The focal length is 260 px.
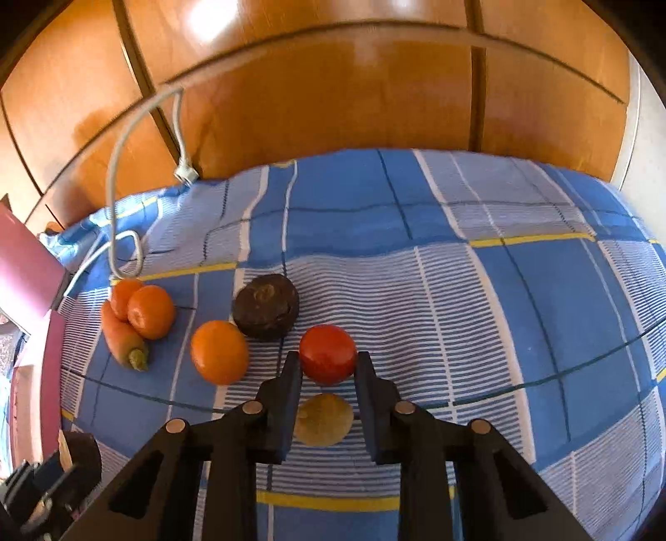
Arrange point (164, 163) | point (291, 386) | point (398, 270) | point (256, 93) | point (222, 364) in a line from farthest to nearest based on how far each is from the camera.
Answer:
1. point (164, 163)
2. point (256, 93)
3. point (398, 270)
4. point (222, 364)
5. point (291, 386)

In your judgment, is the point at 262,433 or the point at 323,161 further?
the point at 323,161

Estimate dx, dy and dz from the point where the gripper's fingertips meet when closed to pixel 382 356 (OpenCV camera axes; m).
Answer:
(0.029, -0.001, 0.004)

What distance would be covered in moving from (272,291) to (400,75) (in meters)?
0.262

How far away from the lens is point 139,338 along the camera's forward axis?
0.479 ft

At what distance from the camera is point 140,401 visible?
13.5 cm

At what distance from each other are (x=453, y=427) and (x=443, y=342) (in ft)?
0.217

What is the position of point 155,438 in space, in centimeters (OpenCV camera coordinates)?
(-5.3, 4.5, 5.5)

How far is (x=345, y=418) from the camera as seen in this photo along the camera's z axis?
10.4 cm

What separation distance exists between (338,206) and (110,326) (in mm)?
219

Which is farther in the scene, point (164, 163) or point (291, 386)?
point (164, 163)

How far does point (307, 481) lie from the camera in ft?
0.326

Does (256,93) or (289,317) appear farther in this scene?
(256,93)

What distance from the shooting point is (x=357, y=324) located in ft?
0.479

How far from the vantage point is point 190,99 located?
8.01 inches

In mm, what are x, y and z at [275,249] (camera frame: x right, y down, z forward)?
(-39, -31, 186)

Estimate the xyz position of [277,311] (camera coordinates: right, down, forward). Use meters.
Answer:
(-0.028, 0.012, 0.141)

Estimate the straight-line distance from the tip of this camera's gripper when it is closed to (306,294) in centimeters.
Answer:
5.0

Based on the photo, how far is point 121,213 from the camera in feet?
0.971

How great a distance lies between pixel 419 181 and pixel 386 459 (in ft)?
0.728

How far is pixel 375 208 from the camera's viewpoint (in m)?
0.197

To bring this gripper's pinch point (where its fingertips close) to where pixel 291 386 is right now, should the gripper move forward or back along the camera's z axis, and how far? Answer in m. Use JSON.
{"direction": "back", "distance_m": 0.037}

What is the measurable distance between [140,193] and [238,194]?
7.85 inches

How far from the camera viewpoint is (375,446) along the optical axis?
2.62 inches

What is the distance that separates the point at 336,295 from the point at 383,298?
2.9cm

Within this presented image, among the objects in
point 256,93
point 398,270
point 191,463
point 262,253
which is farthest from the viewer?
point 256,93

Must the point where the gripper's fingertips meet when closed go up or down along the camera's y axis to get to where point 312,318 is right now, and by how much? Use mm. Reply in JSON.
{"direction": "up", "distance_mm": 20}
